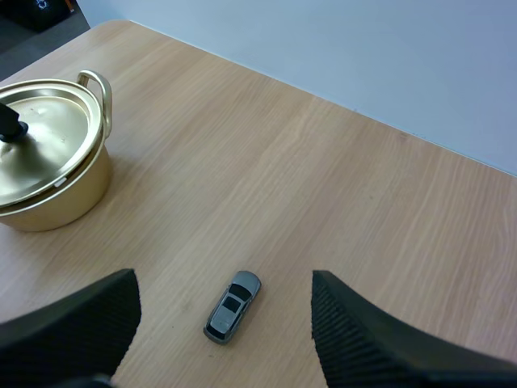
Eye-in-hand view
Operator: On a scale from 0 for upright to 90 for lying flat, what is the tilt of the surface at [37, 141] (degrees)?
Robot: 81
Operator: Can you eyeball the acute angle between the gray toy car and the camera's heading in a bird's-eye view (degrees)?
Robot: 31
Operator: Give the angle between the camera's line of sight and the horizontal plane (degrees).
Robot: 57
